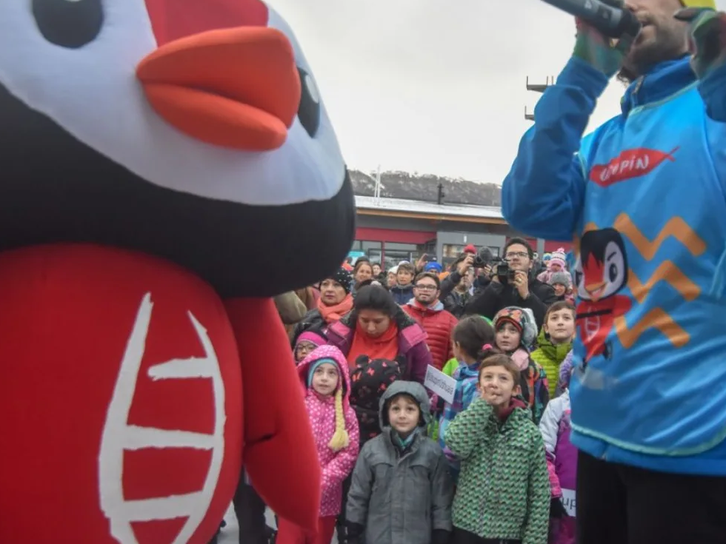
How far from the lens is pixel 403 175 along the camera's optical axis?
119 feet

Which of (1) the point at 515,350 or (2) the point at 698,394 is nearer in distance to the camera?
(2) the point at 698,394

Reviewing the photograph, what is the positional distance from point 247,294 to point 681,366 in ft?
2.50

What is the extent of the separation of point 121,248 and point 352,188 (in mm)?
475

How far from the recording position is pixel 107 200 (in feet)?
3.43

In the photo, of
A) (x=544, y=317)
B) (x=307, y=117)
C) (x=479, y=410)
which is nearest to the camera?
(x=307, y=117)

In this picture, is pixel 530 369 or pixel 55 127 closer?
pixel 55 127

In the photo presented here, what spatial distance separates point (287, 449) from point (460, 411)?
75.1 inches

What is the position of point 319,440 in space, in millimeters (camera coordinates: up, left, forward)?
(-761, 194, 3216)

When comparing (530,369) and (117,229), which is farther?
(530,369)

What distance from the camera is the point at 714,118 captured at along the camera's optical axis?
3.79ft

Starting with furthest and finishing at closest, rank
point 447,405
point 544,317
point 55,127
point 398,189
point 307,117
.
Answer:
point 398,189
point 544,317
point 447,405
point 307,117
point 55,127

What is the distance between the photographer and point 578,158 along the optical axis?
5.04 ft

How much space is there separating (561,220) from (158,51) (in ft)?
2.82

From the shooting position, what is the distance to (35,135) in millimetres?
1008

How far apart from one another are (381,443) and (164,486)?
2.09 metres

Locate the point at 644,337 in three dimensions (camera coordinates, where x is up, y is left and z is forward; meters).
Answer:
(-0.12, -0.49, 1.23)

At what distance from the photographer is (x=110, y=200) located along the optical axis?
105cm

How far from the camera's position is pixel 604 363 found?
130 cm

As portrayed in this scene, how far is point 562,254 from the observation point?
34.3 feet

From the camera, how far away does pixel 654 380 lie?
121cm

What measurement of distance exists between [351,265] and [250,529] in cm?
708

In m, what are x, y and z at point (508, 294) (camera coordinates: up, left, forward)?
(-0.14, -0.94, 4.60)
